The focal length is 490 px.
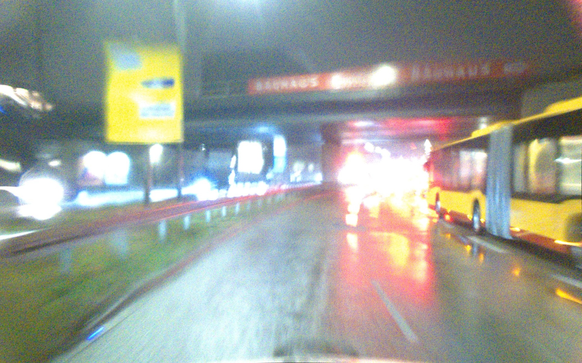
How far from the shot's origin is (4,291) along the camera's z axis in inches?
242

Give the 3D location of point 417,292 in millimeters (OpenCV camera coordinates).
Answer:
(1750, 1561, 7035)

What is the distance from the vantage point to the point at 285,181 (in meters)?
29.5

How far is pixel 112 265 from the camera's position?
7724mm

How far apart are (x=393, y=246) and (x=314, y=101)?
2109 cm

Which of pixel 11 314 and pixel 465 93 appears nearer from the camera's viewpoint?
pixel 11 314

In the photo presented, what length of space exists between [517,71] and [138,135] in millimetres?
21523

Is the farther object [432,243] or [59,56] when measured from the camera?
[59,56]

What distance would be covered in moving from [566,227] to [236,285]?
6.13 metres

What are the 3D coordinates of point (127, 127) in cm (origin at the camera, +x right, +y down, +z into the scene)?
(-532, -154, 1543)

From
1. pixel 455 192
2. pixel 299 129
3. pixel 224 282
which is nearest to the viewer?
pixel 224 282

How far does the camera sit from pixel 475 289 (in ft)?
23.5

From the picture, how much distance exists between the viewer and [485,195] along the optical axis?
13.6m

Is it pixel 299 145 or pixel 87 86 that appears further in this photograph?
pixel 299 145

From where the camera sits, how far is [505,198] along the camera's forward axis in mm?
11971

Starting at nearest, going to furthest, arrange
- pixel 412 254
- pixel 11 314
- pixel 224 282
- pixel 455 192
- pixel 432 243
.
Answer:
pixel 11 314
pixel 224 282
pixel 412 254
pixel 432 243
pixel 455 192

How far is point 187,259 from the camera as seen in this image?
8.78 metres

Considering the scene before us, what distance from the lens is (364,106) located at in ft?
108

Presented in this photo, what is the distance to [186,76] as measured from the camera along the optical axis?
15.2 meters

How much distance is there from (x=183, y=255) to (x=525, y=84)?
79.7 feet

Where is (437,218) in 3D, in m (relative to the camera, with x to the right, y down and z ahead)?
(5.61, 1.52, 19.37)

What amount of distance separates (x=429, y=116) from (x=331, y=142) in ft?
74.6

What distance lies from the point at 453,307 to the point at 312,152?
23.5 m
